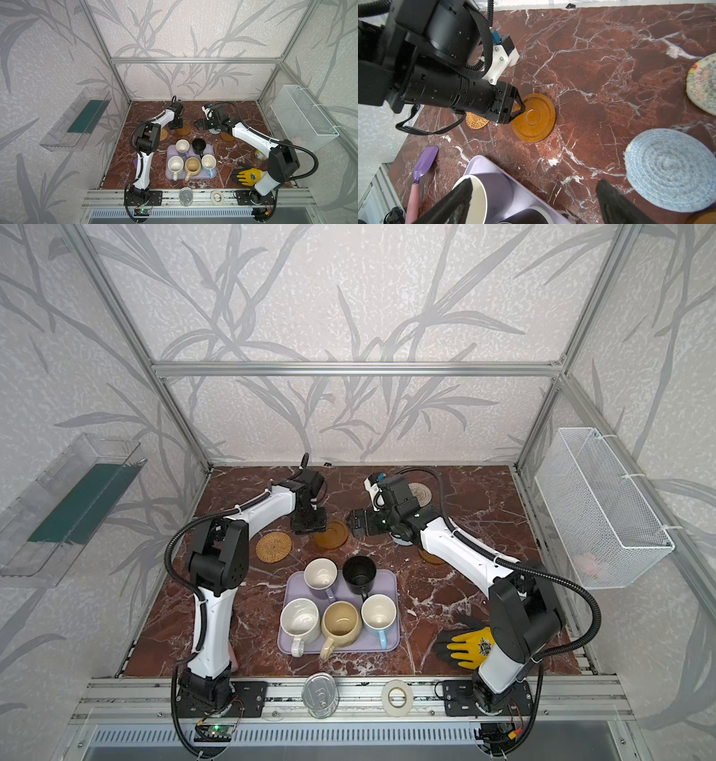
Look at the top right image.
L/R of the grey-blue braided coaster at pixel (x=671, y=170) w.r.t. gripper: right
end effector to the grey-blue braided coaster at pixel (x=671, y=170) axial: 0.065 meters
